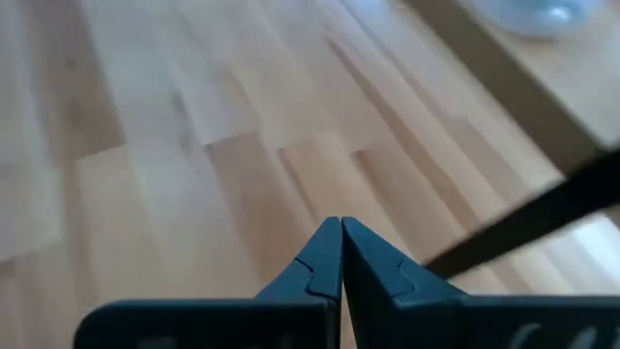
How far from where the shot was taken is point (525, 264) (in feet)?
0.710

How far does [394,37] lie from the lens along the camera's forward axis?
310mm

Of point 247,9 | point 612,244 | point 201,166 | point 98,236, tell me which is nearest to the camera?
point 98,236

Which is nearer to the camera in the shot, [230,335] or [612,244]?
[230,335]

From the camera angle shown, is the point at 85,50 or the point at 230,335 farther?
the point at 85,50

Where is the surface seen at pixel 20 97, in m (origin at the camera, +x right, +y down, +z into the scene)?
(-0.192, -0.051, 0.217)

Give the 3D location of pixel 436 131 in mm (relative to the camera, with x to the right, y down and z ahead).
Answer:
(101, -34, 261)

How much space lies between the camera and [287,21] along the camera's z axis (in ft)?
0.975

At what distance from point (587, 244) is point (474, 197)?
8.8 cm

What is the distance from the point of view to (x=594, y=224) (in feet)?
0.793

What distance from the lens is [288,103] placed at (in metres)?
0.250

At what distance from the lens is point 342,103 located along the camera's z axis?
10.20 inches

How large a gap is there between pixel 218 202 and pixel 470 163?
7.43 inches

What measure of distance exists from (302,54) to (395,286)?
25.1 centimetres

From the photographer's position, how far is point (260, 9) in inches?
11.83

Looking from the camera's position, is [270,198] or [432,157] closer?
[270,198]

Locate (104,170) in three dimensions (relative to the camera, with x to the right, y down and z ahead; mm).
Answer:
(-127, -2, 201)

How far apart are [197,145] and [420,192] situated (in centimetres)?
15.8

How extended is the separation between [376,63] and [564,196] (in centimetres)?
23.9

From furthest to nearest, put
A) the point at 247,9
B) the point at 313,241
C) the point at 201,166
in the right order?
the point at 247,9
the point at 201,166
the point at 313,241

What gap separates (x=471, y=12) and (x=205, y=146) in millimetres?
322

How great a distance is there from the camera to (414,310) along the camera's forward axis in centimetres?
5.0

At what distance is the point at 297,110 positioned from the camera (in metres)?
0.249
